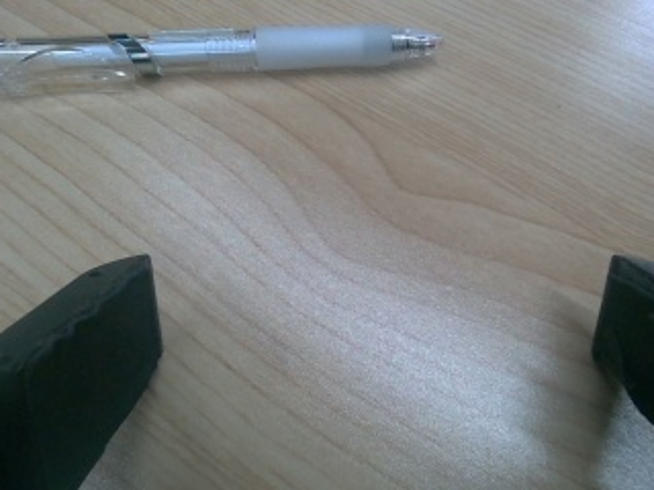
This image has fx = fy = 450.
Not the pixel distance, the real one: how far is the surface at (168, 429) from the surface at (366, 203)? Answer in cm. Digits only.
6.7
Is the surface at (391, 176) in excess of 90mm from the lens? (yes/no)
Yes.
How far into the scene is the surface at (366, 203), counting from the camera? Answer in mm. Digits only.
112
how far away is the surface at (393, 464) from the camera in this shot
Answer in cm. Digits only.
8.5
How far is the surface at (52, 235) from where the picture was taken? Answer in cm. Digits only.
11.0
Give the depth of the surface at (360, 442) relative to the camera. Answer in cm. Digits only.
8.7
